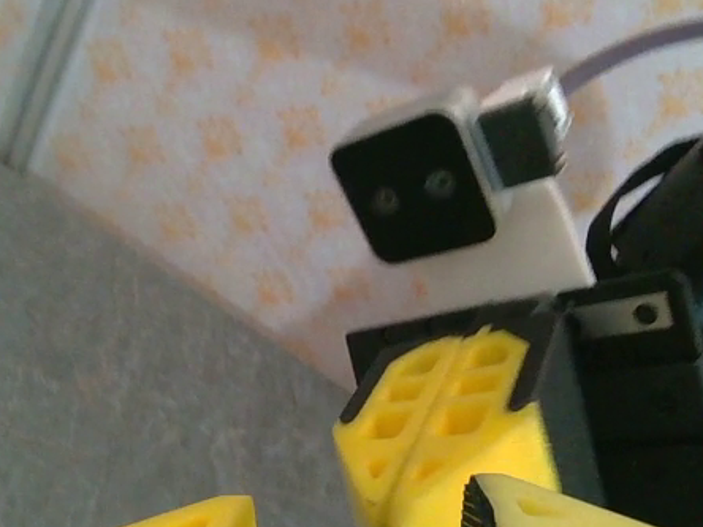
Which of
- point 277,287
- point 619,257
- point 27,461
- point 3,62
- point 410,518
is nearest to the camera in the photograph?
point 410,518

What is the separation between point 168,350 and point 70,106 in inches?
12.13

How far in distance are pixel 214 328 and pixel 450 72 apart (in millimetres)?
369

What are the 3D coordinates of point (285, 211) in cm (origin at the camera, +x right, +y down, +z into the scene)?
(-7.5, -5.9, 71.1)

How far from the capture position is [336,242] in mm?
715

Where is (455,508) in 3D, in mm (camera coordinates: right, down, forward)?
(19, 46, 114)

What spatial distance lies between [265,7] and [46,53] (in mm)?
242

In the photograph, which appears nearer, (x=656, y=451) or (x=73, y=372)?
(x=656, y=451)

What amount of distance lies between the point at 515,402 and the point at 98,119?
69.0 centimetres

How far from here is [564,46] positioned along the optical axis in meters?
0.589

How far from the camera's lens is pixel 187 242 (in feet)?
2.467

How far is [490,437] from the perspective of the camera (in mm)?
121

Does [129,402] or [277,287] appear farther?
[277,287]

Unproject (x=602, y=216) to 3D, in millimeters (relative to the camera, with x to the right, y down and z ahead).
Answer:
(108, -20, 267)

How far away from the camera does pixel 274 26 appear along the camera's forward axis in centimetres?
63.0

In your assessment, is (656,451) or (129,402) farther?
(129,402)

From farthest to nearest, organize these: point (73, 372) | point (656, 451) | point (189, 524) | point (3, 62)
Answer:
1. point (3, 62)
2. point (73, 372)
3. point (656, 451)
4. point (189, 524)

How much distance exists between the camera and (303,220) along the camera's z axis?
712 millimetres

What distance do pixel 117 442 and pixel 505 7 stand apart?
520 millimetres

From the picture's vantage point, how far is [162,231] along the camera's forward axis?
2.469 ft

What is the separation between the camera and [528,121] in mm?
168

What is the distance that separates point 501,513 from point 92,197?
0.760m

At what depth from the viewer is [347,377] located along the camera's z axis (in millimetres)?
787
